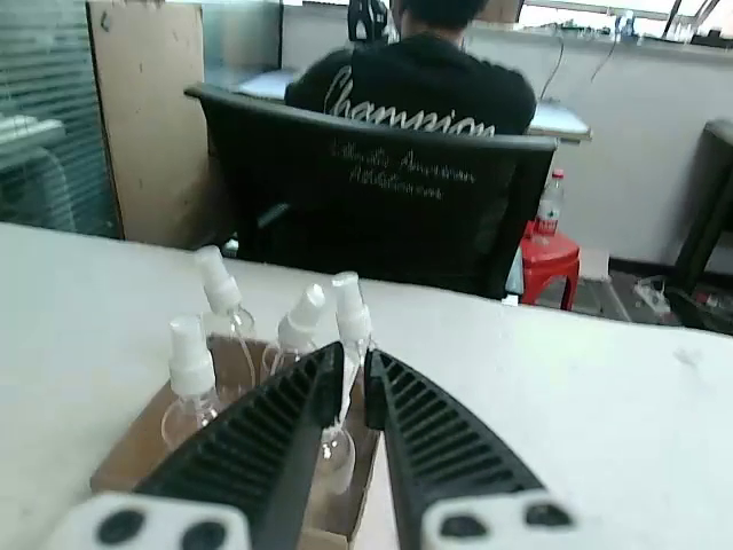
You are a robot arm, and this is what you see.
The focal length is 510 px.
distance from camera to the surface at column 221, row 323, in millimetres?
385 millimetres
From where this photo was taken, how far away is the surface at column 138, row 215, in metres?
1.375 metres
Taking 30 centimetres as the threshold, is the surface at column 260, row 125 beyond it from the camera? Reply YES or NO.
YES
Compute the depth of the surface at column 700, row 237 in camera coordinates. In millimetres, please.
2152 millimetres
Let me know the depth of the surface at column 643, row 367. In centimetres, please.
56.5 centimetres
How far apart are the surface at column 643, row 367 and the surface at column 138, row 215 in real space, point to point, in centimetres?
125.2 centimetres
